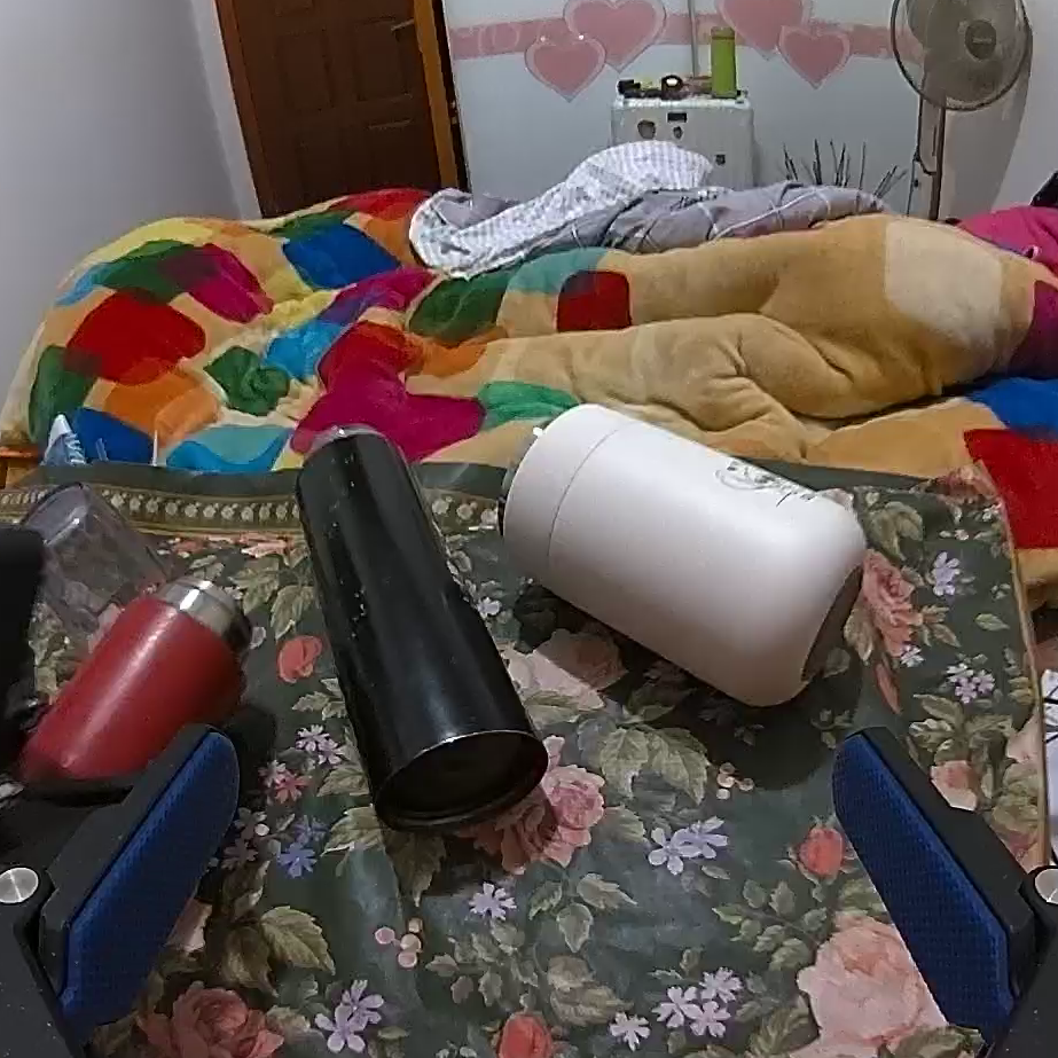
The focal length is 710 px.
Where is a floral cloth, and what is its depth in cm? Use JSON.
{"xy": [631, 1023], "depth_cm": 18.8}
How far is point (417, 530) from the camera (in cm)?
29.1
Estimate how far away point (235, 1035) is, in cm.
19.0
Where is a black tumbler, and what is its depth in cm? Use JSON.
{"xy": [446, 738], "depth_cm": 21.3}
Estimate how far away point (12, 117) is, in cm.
121.7
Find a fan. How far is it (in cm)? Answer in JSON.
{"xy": [955, 18], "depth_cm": 105.2}
